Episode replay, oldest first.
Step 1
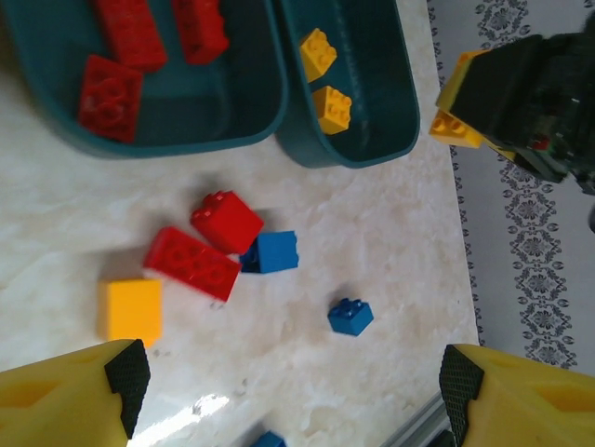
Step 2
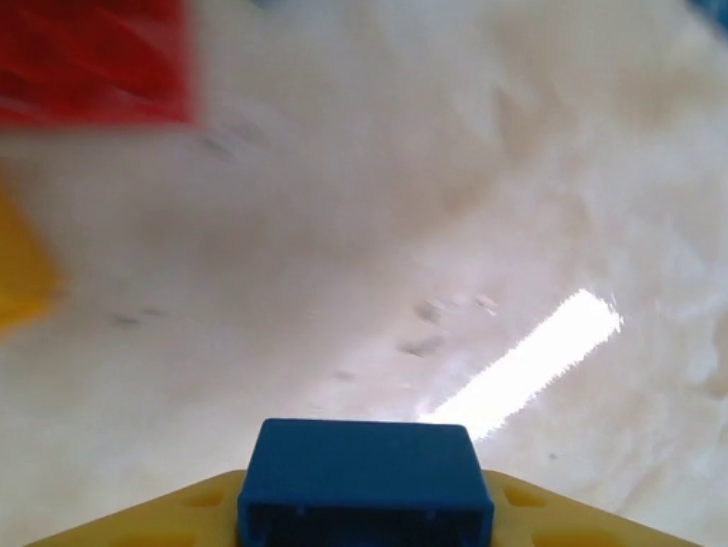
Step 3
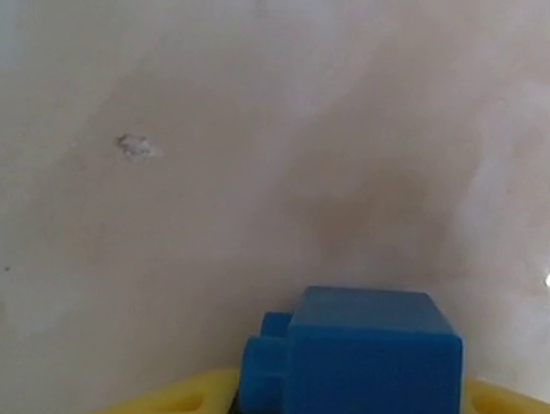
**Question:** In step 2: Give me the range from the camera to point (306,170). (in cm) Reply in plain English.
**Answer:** 14.8 cm, roughly.

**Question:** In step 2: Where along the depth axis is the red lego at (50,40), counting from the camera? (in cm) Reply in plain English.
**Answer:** Maybe 11.8 cm.

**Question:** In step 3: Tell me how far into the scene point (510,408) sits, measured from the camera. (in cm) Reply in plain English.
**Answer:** Estimated at 7.8 cm.

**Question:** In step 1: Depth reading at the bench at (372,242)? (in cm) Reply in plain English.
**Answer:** The bench at (372,242) sits about 42.6 cm away.

